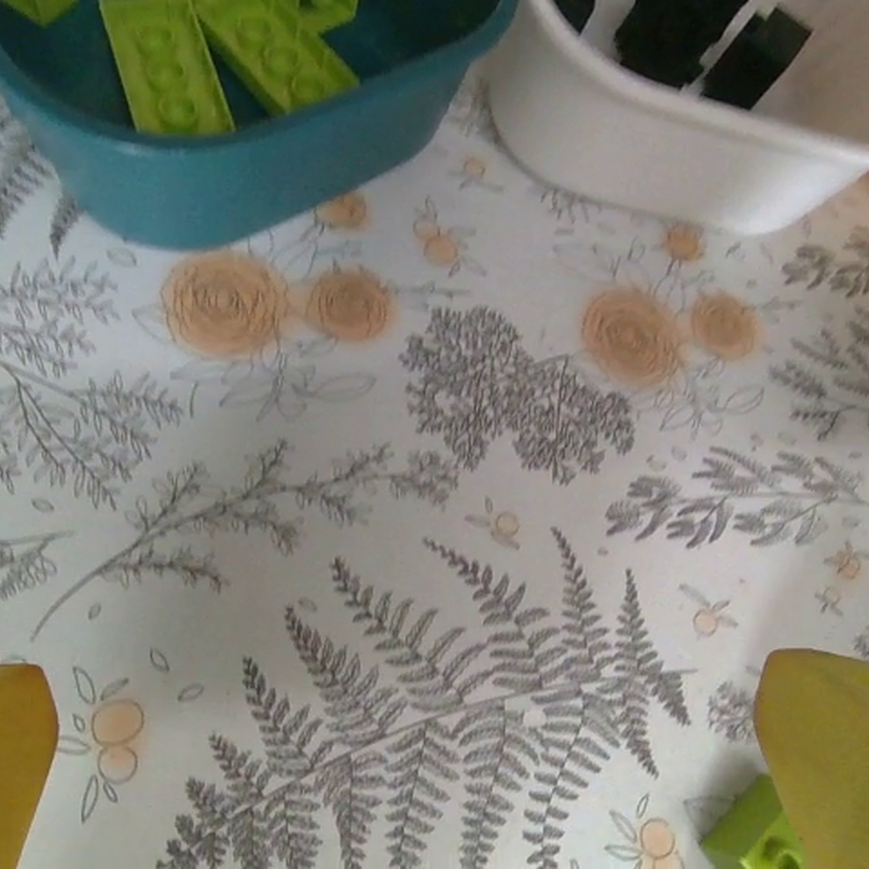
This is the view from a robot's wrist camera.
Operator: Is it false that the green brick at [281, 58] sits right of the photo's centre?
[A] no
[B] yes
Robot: B
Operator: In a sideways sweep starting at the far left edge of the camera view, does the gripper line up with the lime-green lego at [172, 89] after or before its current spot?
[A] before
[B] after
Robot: A
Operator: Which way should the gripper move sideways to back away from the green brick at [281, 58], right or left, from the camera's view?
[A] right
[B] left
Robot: A
